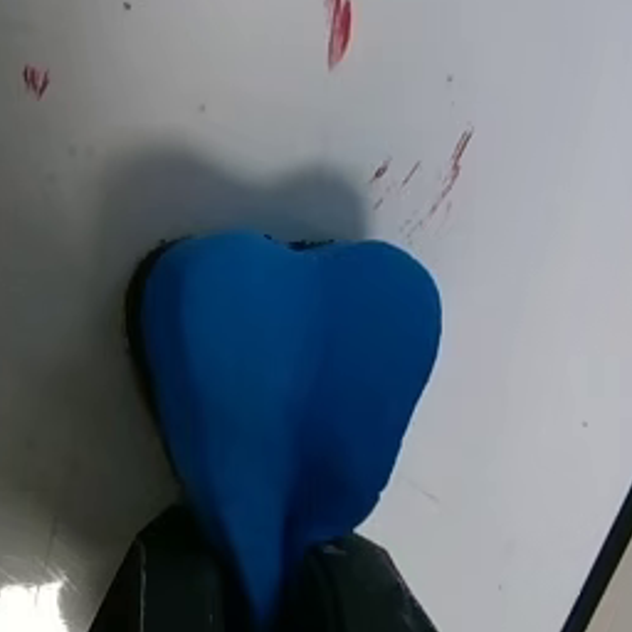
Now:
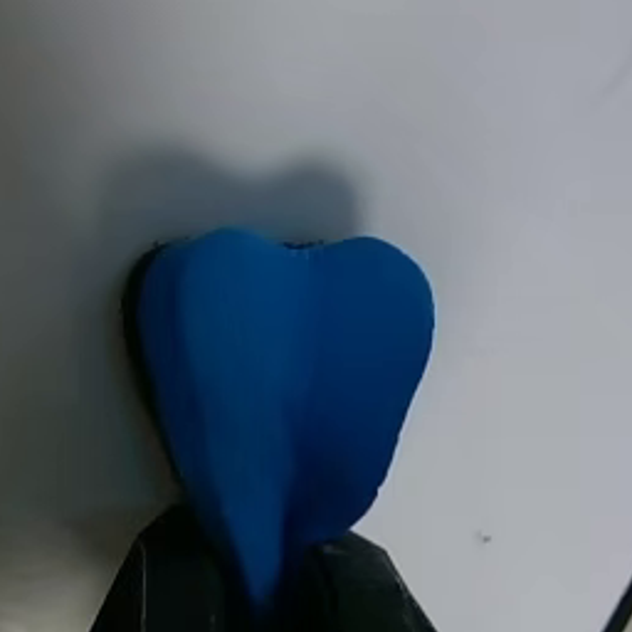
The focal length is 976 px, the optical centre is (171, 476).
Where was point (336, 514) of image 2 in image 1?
on the gripper
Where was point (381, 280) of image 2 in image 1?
on the gripper
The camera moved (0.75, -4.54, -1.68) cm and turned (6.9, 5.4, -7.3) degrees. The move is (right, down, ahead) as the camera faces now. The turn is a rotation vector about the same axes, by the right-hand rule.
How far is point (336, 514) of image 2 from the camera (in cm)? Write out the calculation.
Same point in image 1: it moves with the camera, so can't triangulate
Estimated depth ≈ 11.3 cm
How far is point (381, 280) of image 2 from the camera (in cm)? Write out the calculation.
Same point in image 1: it moves with the camera, so can't triangulate
Estimated depth ≈ 11.3 cm
